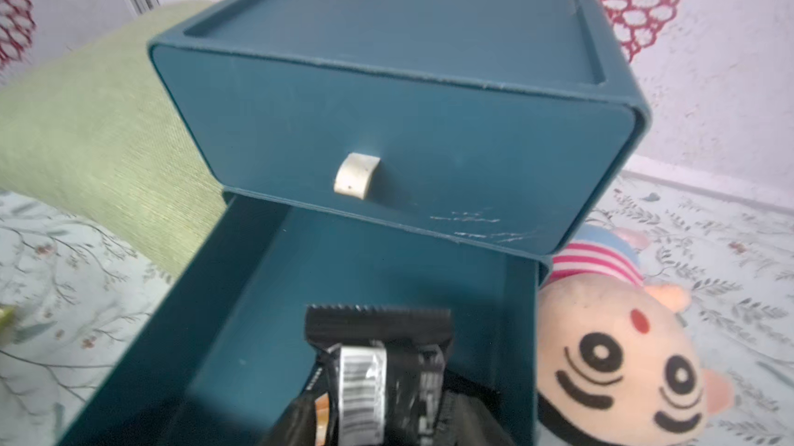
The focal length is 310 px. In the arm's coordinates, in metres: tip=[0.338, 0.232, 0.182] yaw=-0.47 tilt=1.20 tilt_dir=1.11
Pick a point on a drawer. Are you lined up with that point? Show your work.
Drawer: at (207, 378)
Spot straight below the gripper: (386, 417)
Gap right in the picture: about -0.113 m
Gap up in the picture: about 0.042 m
Picture right, in the arm's axes = (cos(yaw), sin(yaw)) = (cos(-0.47), sin(-0.47)) = (0.892, -0.453)
Picture up, in the arm's axes = (-sin(yaw), cos(yaw)) = (0.453, 0.892)
Move = gap right * picture right + gap up * picture up = -0.113 * (0.892, -0.453) + 0.042 * (0.453, 0.892) = (-0.082, 0.089) m
Goal = tip + move = (0.338, 0.232) + (-0.082, 0.089) = (0.256, 0.321) m
Length of the move = sqrt((-0.082)^2 + 0.089^2) = 0.121 m
Lined up (within 0.02 m)? 0.121 >= 0.02, so no
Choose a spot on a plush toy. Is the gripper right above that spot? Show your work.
Plush toy: at (627, 391)
Spot straight below the gripper: (386, 417)
Gap right in the picture: about 0.137 m
Gap up in the picture: about 0.034 m
Picture right, in the arm's axes = (cos(yaw), sin(yaw)) = (cos(-0.47), sin(-0.47)) = (0.892, -0.453)
Picture up, in the arm's axes = (-sin(yaw), cos(yaw)) = (0.453, 0.892)
Move = gap right * picture right + gap up * picture up = 0.137 * (0.892, -0.453) + 0.034 * (0.453, 0.892) = (0.138, -0.032) m
Goal = tip + move = (0.338, 0.232) + (0.138, -0.032) = (0.476, 0.200) m
Length of the move = sqrt(0.138^2 + (-0.032)^2) = 0.142 m
Lined up (within 0.02 m)? 0.142 >= 0.02, so no
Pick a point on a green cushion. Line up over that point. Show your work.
Green cushion: at (80, 138)
Spot straight below the gripper: (386, 417)
Gap right in the picture: about -0.269 m
Gap up in the picture: about 0.214 m
Picture right, in the arm's axes = (cos(yaw), sin(yaw)) = (cos(-0.47), sin(-0.47)) = (0.892, -0.453)
Picture up, in the arm's axes = (-sin(yaw), cos(yaw)) = (0.453, 0.892)
Move = gap right * picture right + gap up * picture up = -0.269 * (0.892, -0.453) + 0.214 * (0.453, 0.892) = (-0.143, 0.313) m
Goal = tip + move = (0.338, 0.232) + (-0.143, 0.313) = (0.195, 0.545) m
Length of the move = sqrt((-0.143)^2 + 0.313^2) = 0.344 m
Lined up already (within 0.02 m)? 0.344 >= 0.02, so no
